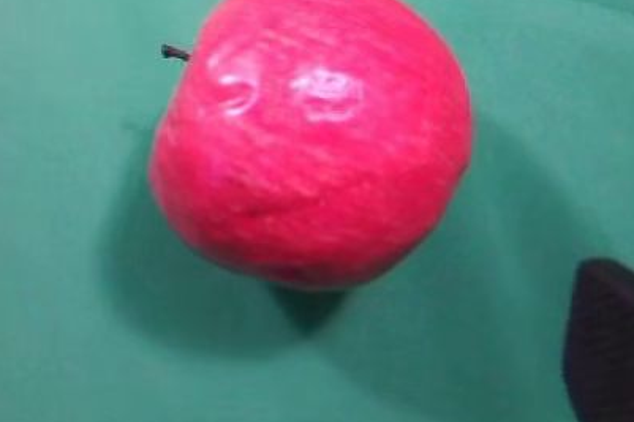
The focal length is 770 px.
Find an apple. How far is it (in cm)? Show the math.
Pixel: (312, 125)
Edges: (181, 80), (459, 181)
Size in the image = sqrt((459 - 181)^2 + (181 - 80)^2) = 296 px
Physical size ≈ 6.4 cm
Distance = focal length * physical size / size in the image = 770 * 6.4 / 296 = 16.6 cm
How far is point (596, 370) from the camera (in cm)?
11.3
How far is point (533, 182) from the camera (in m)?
0.232
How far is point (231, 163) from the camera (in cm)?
15.7
